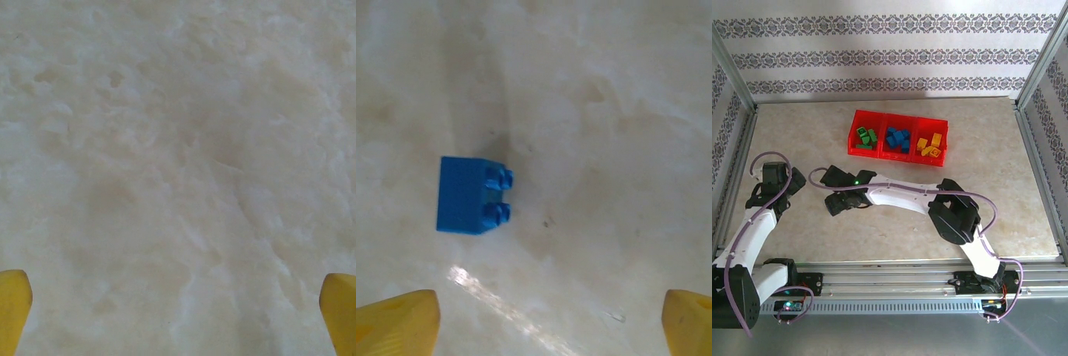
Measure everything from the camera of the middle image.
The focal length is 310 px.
- Which way is the blue brick at (472,196) from the gripper, left or right?
- Left, no doubt.
- Given the wrist camera frame, should the end effector be moved up or down to point directly at the blue brick at (472,196)?
- Up, in its own frame.
- The blue brick at (472,196): still ahead of the fingertips after they advance 74mm in the direction they face?
- No.
